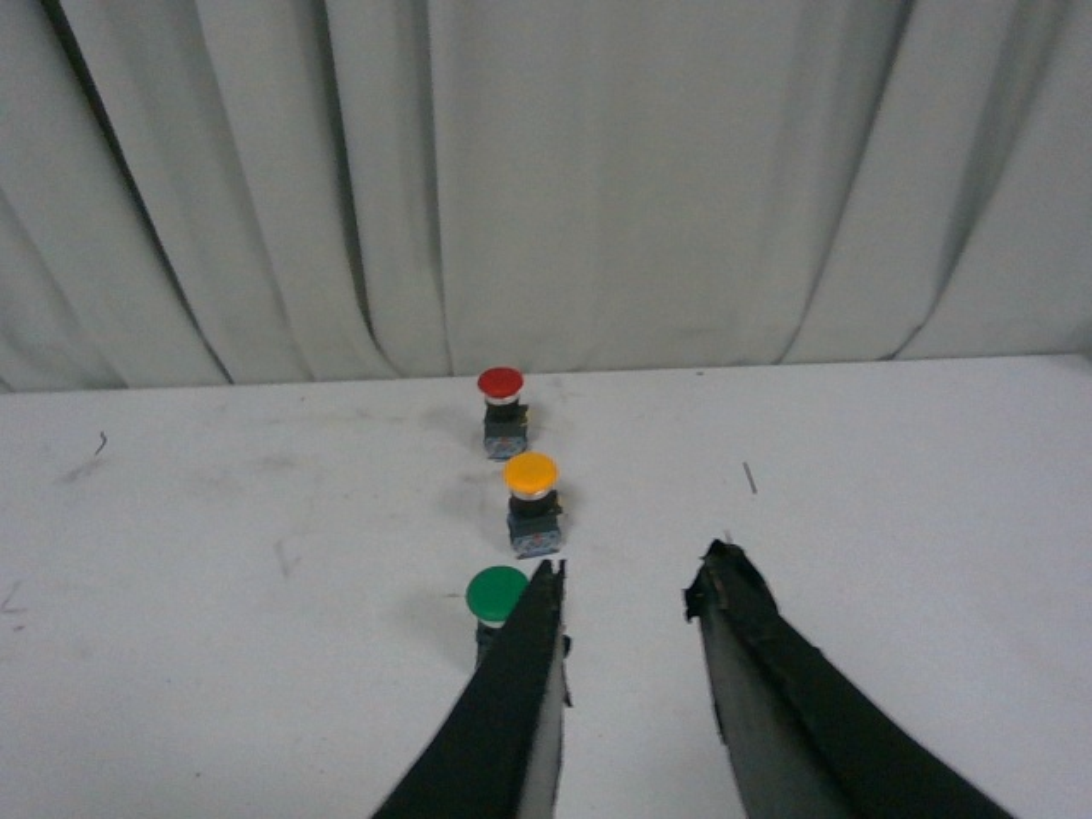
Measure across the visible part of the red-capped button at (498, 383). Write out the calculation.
Actual span ≈ 3.7 cm
Edge pixels: (478, 383), (522, 383)
Apparent span = 522 - 478 = 44 px
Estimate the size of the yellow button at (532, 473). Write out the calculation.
Actual span ≈ 3.5 cm
Edge pixels: (509, 485), (553, 463)
Apparent span = √((553 - 509)² + (485 - 463)²) = 49 px
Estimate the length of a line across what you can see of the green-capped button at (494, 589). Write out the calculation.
Actual span ≈ 3.4 cm
Edge pixels: (479, 618), (506, 567)
Apparent span = √((506 - 479)² + (618 - 567)²) = 58 px
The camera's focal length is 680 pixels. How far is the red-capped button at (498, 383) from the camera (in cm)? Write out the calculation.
Distance = focal length × actual span / apparent span = 680 × 3.7 / 44 = 57.2 cm
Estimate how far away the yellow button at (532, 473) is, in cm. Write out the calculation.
Distance = focal length × actual span / apparent span = 680 × 3.5 / 49 = 48.6 cm
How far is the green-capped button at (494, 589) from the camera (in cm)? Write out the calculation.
Distance = focal length × actual span / apparent span = 680 × 3.4 / 58 = 39.9 cm
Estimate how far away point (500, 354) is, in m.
0.670
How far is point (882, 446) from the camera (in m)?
0.591
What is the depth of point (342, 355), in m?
0.665
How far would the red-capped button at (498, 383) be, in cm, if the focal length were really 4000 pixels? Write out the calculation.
Distance = focal length × actual span / apparent span = 4000 × 3.7 / 44 = 336.4 cm
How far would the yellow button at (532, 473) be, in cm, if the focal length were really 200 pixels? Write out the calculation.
Distance = focal length × actual span / apparent span = 200 × 3.5 / 49 = 14.3 cm
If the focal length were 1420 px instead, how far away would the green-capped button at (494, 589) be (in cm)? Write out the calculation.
Distance = focal length × actual span / apparent span = 1420 × 3.4 / 58 = 83.2 cm
